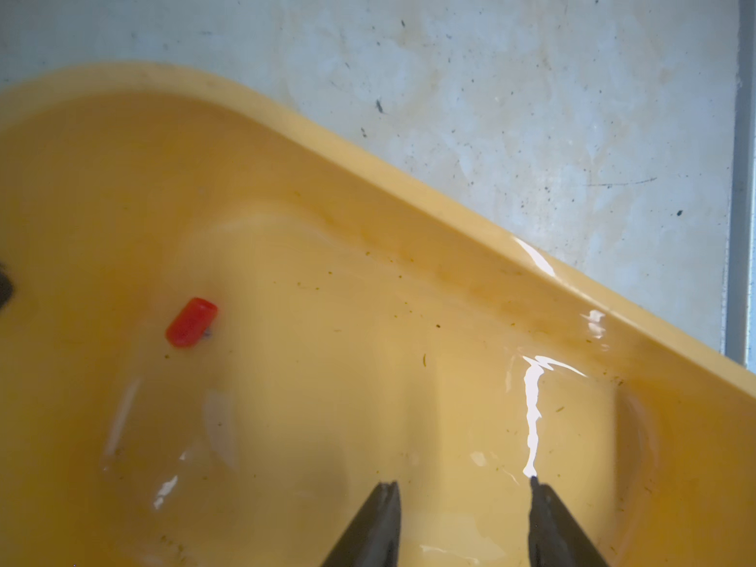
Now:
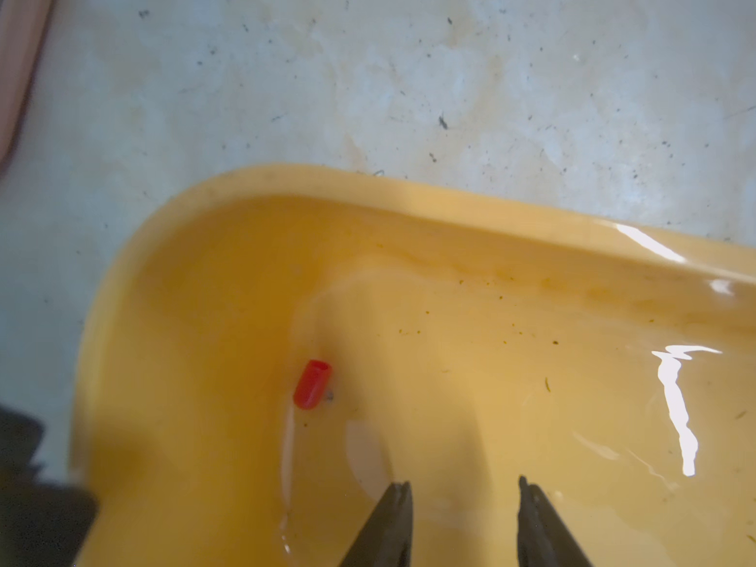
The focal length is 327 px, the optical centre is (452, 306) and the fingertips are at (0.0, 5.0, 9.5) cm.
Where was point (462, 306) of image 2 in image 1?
[364, 274]
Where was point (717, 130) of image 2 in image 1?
[581, 192]
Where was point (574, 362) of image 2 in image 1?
[450, 346]
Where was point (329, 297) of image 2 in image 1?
[232, 231]
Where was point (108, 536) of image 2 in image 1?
out of view
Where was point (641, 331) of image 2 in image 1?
[503, 330]
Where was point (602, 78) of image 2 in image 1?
[512, 122]
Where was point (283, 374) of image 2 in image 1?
[154, 293]
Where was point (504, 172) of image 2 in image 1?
[424, 168]
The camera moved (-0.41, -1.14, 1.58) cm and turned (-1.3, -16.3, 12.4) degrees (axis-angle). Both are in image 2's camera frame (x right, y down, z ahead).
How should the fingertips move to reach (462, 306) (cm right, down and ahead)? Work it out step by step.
Same point in image 1: (364, 274)
Lens distortion: small, but non-square pixels can throw off triangulation
Depth ≈ 12.0 cm
Right of the camera = (x − centre x) × depth / focal length = (462 − 452) × 12.0 / 327 = 0.4 cm
Down from the camera = (y − centre y) × depth / focal length = (306 − 306) × 12.0 / 327 = 0.0 cm
From the fingertips = (right, down, depth) − fingertips = (0.4, 0.0, 12.0) − (0.0, 5.0, 9.5) = (0.4, -5.0, 2.5) cm
If I closed now, would that point be between the fingertips? no
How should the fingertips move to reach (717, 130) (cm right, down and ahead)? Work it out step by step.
Same point in image 1: (581, 192)
Lens distortion: small
Corrected for the turn = (581, 192) rotated by (1.3, 16.3, -12.4) degrees = (671, 123)
Shift in x = 671 − 717 = -46 px
Pixels from centre = 671 − 452 = 219 px
Depth = (focal length × move right − pixels from centre × move ahead) / shift = (327 × (-0.41) − 219 × 1.58) / (-46) = (-134.07 − 346.02) / (-46) = -480.09 / (-46) = 10.4 cm
Right of the camera ≈ 8.4 cm
Down from the camera ≈ -5.3 cm
From the fingertips = (right, down, depth) − fingertips = (8.4, -5.3, 10.4) − (0.0, 5.0, 9.5) = (8.4, -10.3, 0.9) cm
If I closed now, would that point be between the fingertips? no
